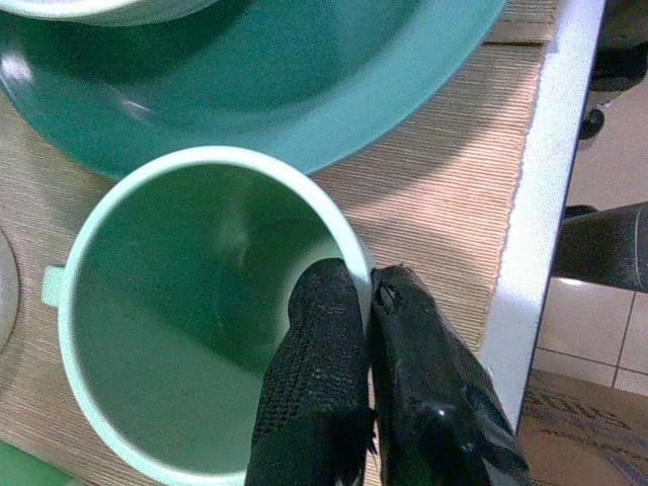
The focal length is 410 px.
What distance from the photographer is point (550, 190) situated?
16.7 cm

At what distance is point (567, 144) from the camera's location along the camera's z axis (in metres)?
0.166

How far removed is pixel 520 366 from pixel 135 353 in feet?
0.481

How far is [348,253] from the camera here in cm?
9.1

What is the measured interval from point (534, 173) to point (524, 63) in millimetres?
44

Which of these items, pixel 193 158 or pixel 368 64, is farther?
pixel 368 64

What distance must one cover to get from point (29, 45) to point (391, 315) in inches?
8.06

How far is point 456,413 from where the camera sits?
0.187 feet

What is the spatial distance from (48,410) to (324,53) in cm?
22.8

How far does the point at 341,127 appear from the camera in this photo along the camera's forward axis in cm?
15.8

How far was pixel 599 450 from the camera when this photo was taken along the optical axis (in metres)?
0.446

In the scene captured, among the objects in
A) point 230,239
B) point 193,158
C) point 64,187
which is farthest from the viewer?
point 64,187

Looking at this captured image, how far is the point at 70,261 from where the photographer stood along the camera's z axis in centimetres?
10.4

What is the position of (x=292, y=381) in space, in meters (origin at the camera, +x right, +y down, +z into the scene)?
(-0.005, 0.021, 0.062)

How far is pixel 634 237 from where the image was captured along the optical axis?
32.0 centimetres

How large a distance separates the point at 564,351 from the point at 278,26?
82.4 centimetres

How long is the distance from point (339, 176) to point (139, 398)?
0.374 ft

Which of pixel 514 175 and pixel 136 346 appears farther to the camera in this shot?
pixel 514 175

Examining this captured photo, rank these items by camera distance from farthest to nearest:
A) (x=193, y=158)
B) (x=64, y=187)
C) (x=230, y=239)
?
(x=64, y=187)
(x=230, y=239)
(x=193, y=158)

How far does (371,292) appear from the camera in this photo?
0.087 m

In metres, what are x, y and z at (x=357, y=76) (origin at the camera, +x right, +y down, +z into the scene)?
(0.012, -0.067, 0.167)

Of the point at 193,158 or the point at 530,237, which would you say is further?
the point at 530,237

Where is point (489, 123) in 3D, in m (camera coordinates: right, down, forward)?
(0.066, -0.049, 0.168)
